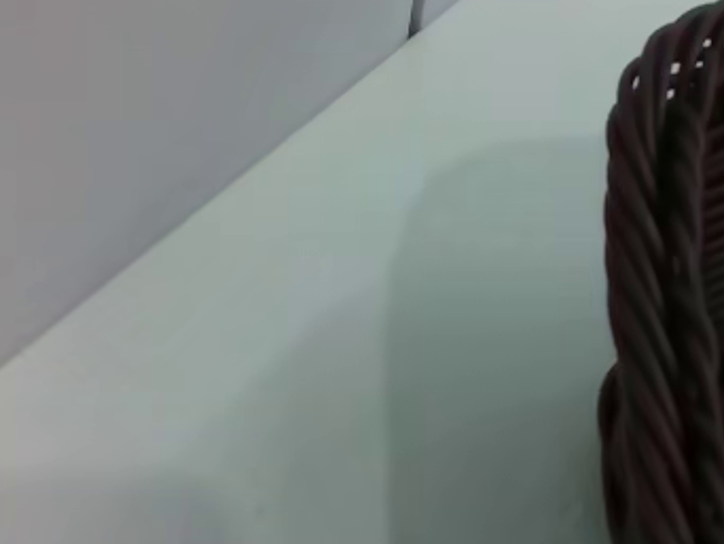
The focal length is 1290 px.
<question>Tell me the distance from the viewpoint to the point at 432,424. Answer in a sentence.</question>
<answer>In this image, the depth of the point at 432,424 is roughly 30.1 cm.</answer>
<question>What depth does the camera see the point at 210,155 at? Answer in a sentence.</question>
<answer>The distance from the camera to the point at 210,155 comes out to 31.3 cm.</answer>
<question>Quick check: how far is the point at 210,155 from the point at 479,460? Answer in a sentence.</question>
<answer>The 3D distance between the point at 210,155 and the point at 479,460 comes to 9.7 cm.</answer>
<question>Give me the depth of the point at 51,447. Answer in a sentence.</question>
<answer>Along the camera's viewing axis, the point at 51,447 is 29.4 cm out.</answer>
<question>Estimate the distance between the camera and the point at 504,149. Answer in a sentence.</question>
<answer>The camera is separated from the point at 504,149 by 34.0 cm.</answer>
